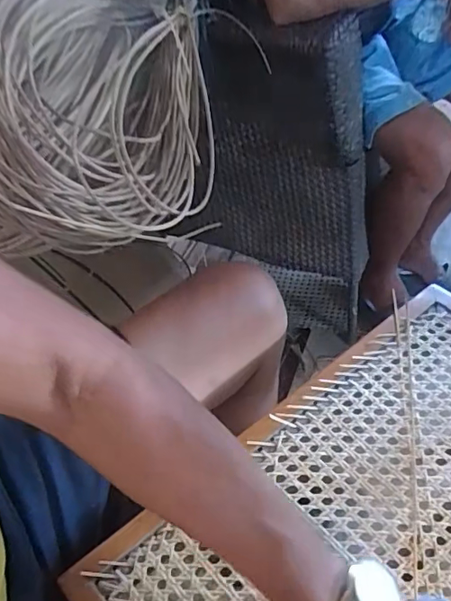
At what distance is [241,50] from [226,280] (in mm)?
361

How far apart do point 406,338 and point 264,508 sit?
0.311 meters

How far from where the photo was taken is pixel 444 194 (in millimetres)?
1013

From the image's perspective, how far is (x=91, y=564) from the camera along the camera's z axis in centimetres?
42.2

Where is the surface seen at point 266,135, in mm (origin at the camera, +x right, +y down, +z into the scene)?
(72, -254, 886)

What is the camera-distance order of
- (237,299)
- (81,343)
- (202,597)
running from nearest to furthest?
(81,343)
(202,597)
(237,299)

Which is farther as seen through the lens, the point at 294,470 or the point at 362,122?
the point at 362,122

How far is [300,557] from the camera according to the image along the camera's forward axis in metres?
0.290

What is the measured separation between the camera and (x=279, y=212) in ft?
3.260

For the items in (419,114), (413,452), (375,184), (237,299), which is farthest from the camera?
(375,184)

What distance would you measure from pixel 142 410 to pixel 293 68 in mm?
568

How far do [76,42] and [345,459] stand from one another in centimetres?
54.6

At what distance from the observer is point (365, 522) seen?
41.2cm

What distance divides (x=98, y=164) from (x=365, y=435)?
385 millimetres

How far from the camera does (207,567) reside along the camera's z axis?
0.409 m

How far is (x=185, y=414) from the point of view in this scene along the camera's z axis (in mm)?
316

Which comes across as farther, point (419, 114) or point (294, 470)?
point (419, 114)

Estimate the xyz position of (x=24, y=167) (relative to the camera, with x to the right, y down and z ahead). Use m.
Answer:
(-0.177, -0.112, 0.527)

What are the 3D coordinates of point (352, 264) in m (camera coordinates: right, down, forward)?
(0.242, -0.061, 0.973)

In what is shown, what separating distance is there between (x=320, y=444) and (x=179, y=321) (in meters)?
0.195

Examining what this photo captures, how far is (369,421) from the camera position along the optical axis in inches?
18.89

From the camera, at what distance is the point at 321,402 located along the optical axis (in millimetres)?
504
